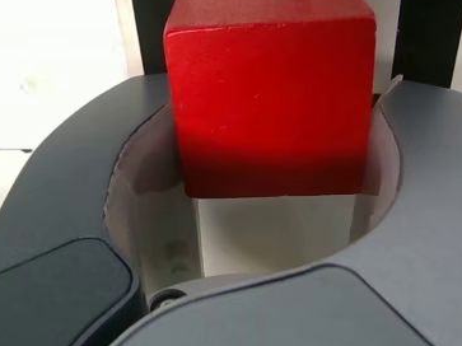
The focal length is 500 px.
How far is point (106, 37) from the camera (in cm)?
16.3
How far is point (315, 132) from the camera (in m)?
0.102
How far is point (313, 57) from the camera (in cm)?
9.5
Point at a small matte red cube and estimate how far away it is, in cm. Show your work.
Location: (271, 51)
Endpoints: (171, 87), (372, 81)
Span in pixels = sqrt((372 - 171)**2 + (87 - 81)**2) = 201 px
True span ~ 3.9 cm
Depth = focal length * true span / span in pixels = 500 * 3.9 / 201 = 9.7 cm
